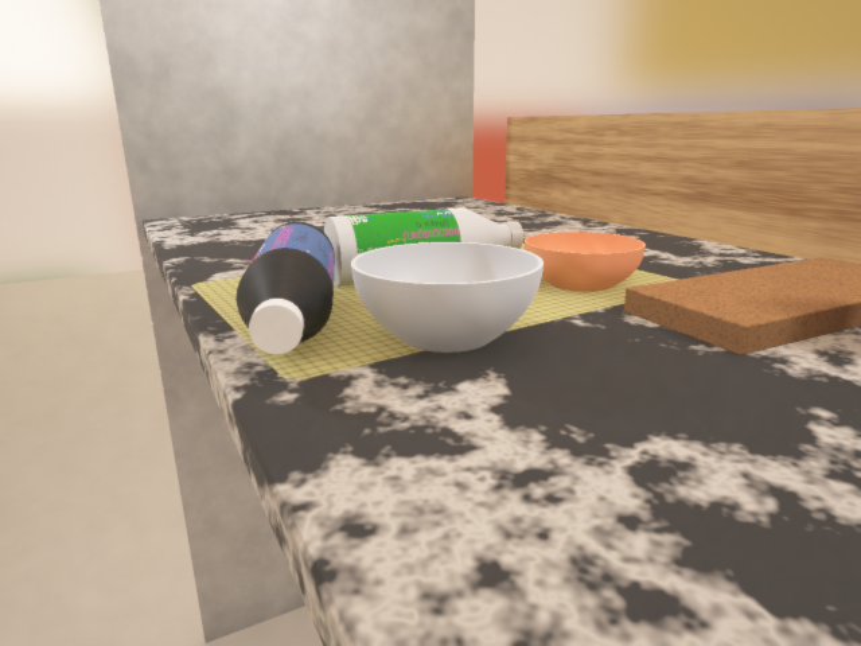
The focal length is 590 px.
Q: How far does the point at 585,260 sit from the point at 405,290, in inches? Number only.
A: 8.2
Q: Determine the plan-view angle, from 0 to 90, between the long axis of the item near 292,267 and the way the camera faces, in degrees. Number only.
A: 8
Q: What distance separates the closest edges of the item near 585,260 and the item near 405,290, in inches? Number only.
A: 3.0
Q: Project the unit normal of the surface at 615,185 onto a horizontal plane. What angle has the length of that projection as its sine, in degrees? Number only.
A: 90
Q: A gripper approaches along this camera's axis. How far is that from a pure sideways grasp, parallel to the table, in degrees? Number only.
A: 18
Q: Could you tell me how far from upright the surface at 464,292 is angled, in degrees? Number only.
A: 5
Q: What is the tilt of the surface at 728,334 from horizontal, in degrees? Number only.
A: 90
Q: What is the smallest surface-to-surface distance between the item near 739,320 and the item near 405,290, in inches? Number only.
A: 3.6
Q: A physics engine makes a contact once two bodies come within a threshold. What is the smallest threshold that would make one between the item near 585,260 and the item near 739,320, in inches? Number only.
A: 1.4
